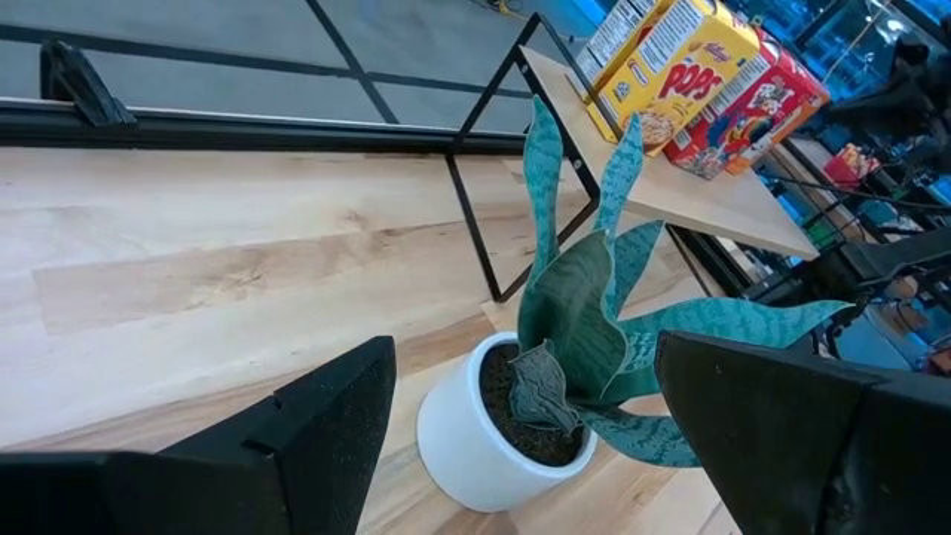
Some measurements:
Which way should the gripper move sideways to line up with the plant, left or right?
right
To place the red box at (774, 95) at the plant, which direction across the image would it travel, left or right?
left
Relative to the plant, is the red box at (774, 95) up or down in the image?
up
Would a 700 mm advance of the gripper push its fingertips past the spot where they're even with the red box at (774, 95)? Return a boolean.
true
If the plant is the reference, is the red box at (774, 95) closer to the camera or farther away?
farther
